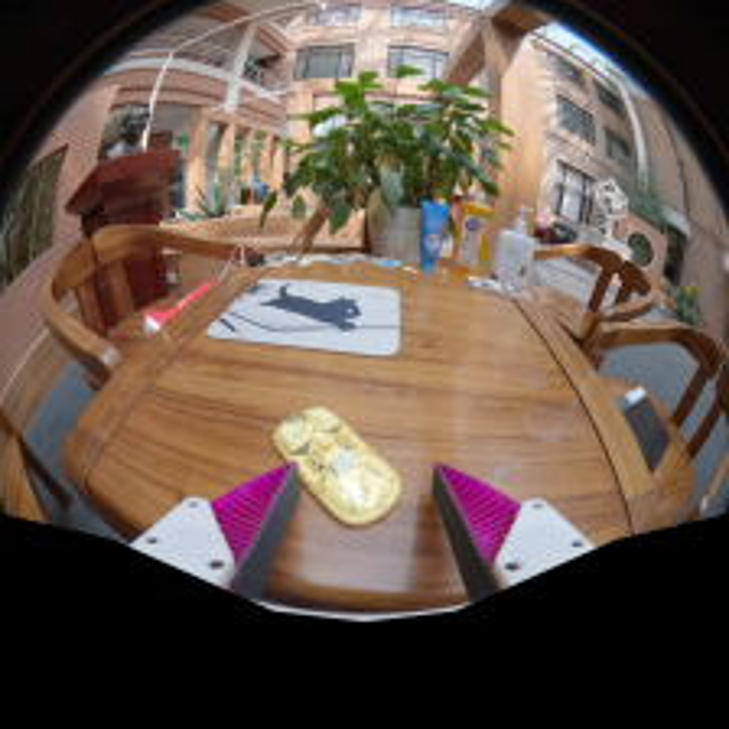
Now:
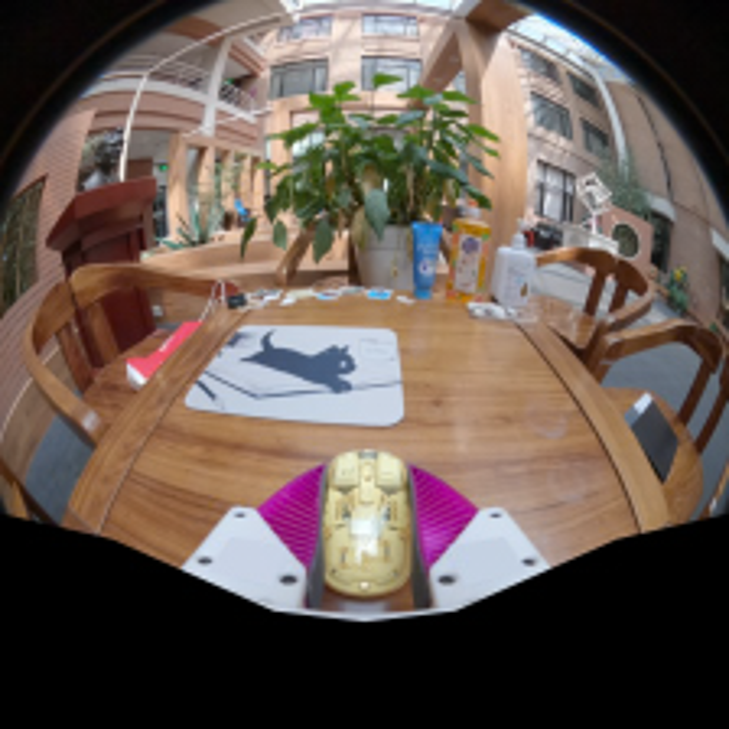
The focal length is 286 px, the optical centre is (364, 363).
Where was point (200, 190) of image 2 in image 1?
[219, 164]
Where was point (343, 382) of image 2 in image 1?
[348, 323]
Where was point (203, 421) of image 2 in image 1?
[222, 346]
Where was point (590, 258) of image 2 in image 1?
[596, 256]
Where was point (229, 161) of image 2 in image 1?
[250, 138]
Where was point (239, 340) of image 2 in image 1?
[258, 289]
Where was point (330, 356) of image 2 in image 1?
[339, 304]
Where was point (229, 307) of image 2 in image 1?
[249, 265]
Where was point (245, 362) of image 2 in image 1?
[263, 306]
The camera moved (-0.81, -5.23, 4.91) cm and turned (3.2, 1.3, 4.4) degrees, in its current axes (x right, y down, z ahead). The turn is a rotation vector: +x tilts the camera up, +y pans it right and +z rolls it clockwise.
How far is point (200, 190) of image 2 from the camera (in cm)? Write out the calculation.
In image 1: (219, 164)
Lens distortion: too large to triangulate
Depth by eye ≈ 415.6 cm
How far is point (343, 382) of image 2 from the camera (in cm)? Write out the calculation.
In image 1: (348, 323)
Lens distortion: small
With the camera's turn undone = (348, 323) rotated by (-3.2, -1.3, -4.4) degrees = (339, 341)
Parallax in y = 341 - 382 = -41 px
Pixels from centre = 341 - 363 = -22 px
Depth = (focal length * move down - pixels from centre * move ahead) / parallax = (286 * (-5.23) - (-22) * 4.91) / (-41) = (-1495.78 - (-108.02)) / (-41) = -1387.76 / (-41) = 33.8 cm
